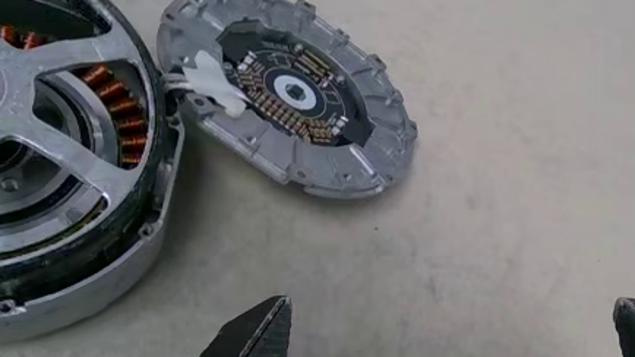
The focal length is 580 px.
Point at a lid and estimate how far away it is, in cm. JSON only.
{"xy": [268, 78], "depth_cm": 16.5}
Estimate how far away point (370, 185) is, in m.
0.162
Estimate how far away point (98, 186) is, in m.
0.114
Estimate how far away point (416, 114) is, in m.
0.196
